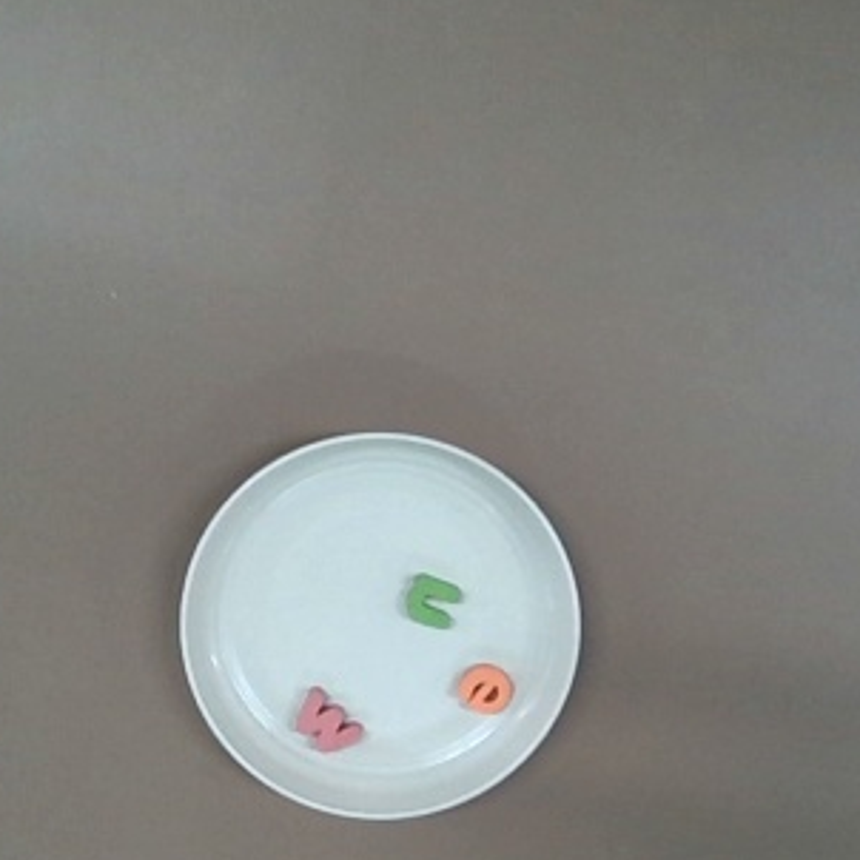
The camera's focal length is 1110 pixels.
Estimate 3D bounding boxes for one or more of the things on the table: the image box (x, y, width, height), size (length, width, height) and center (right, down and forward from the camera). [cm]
white plate: [179, 433, 402, 387], [19.6, 19.3, 1.8], [-2.5, 10.2, 55.3] cm

